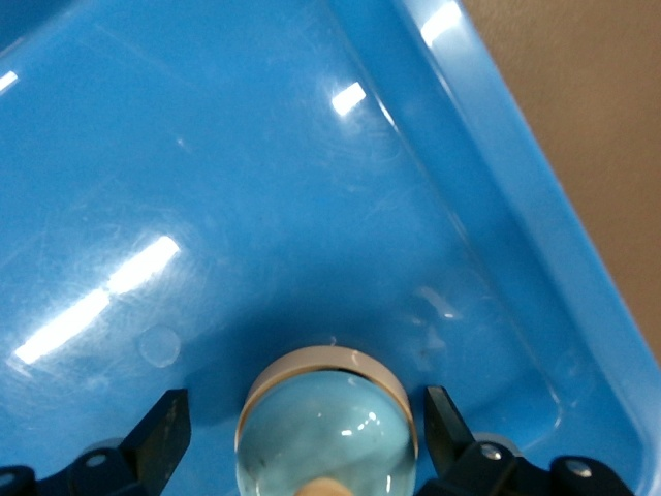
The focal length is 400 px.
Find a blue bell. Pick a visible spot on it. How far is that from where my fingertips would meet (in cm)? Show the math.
Where the fingertips would meet: pixel (306, 395), depth ≈ 16.4 cm
Blue bell: pixel (328, 435), depth ≈ 12.0 cm
Forward = object depth − fingertip depth = 12.0 − 16.4 = -4.4 cm
Right of the fingertips ≈ 1.0 cm
Down from the fingertips ≈ -0.4 cm
Straight-line distance = √(forward² + right² + down²) = √((-4.4)² + 1.0² + (-0.4)²) = 4.5 cm
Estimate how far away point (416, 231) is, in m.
0.138
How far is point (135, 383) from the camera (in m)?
0.148
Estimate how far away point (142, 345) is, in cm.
14.5
